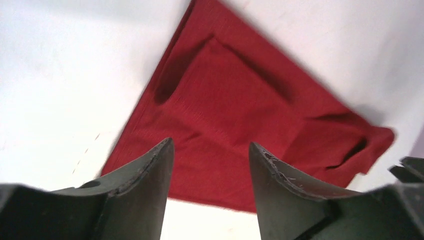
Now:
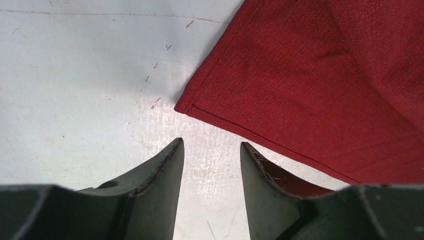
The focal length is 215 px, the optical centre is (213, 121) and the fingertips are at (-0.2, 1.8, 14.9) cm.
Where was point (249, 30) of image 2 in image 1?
[136, 133]
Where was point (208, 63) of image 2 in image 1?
[114, 154]
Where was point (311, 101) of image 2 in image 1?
[194, 164]
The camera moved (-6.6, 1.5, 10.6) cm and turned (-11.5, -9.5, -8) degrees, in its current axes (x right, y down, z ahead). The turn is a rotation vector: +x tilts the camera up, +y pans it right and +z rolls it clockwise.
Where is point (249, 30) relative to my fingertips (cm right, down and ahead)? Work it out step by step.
In image 1: (136, 133)
Lens distortion: small
Without the rotation = (136, 133) rotated by (11.5, 9.5, 8) degrees = (176, 82)
Disparity in x = 176 - 249 = -73 px
Pixels from centre = 176 - 213 = -37 px
Depth = (focal length * move right - pixels from centre * move ahead) / disparity = (215 * (-6.6) - (-37) * 10.6) / (-73) = (-1419 - (-392.2)) / (-73) = -1026.8 / (-73) = 14.1 cm
Right of the camera = (x - centre x) * depth / focal length = (249 - 213) * 14.1 / 215 = 2.4 cm
Down from the camera = (y - centre y) * depth / focal length = (30 - 121) * 14.1 / 215 = -6.0 cm
Offset = (right, down, depth) - fingertips = (2.4, -6.0, 14.1) - (-0.2, 1.8, 14.9) = (2.6, -7.8, -0.8) cm
Between the fingers? no
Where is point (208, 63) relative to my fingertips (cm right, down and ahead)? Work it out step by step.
In image 1: (114, 154)
Lens distortion: small
Without the rotation = (114, 154) rotated by (11.5, 9.5, 8) degrees = (154, 99)
Disparity in x = 154 - 208 = -54 px
Pixels from centre = 154 - 213 = -59 px
Depth = (focal length * move right - pixels from centre * move ahead) / disparity = (215 * (-6.6) - (-59) * 10.6) / (-54) = (-1419 - (-625.4)) / (-54) = -793.6 / (-54) = 14.7 cm
Right of the camera = (x - centre x) * depth / focal length = (208 - 213) * 14.7 / 215 = -0.3 cm
Down from the camera = (y - centre y) * depth / focal length = (63 - 121) * 14.7 / 215 = -4.0 cm
Offset = (right, down, depth) - fingertips = (-0.3, -4.0, 14.7) - (-0.2, 1.8, 14.9) = (-0.1, -5.8, -0.2) cm
Between the fingers? no
